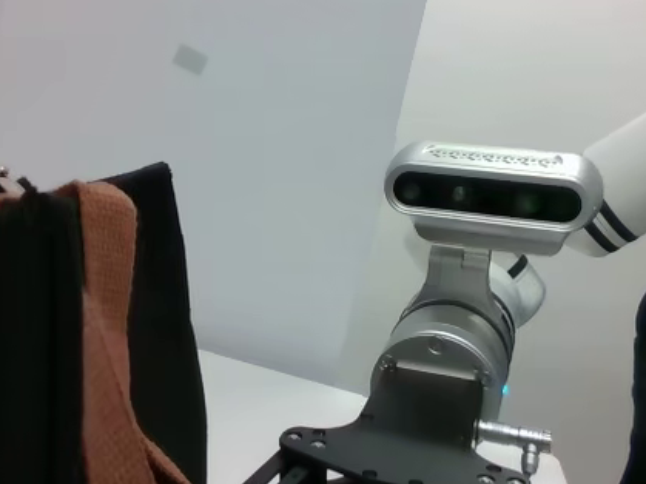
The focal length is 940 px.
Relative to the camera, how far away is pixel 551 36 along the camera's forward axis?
1765 millimetres

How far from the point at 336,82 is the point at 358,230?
14.3 cm

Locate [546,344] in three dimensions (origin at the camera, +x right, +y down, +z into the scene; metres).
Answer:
(0.446, 0.205, 1.939)

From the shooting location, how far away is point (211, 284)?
914mm

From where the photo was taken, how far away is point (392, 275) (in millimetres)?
1841

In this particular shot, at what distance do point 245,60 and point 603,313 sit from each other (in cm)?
125.4

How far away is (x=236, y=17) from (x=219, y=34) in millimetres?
22

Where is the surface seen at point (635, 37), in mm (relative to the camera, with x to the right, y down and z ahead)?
(568, -374, 1763)

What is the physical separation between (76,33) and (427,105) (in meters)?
1.008

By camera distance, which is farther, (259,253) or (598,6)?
(598,6)

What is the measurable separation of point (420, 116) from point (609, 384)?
0.665 meters

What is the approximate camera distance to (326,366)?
0.931m

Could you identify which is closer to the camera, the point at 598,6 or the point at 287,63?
the point at 287,63

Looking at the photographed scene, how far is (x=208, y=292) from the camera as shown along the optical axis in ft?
3.003

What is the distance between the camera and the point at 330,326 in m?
0.924

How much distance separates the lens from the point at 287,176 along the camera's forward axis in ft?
2.947

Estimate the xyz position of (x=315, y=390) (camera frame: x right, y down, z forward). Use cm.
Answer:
(-0.8, 14.1, 89.7)

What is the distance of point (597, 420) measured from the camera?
6.425ft

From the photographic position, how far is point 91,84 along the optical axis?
893mm

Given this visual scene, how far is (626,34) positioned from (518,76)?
0.202 m

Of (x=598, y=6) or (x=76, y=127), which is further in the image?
(x=598, y=6)
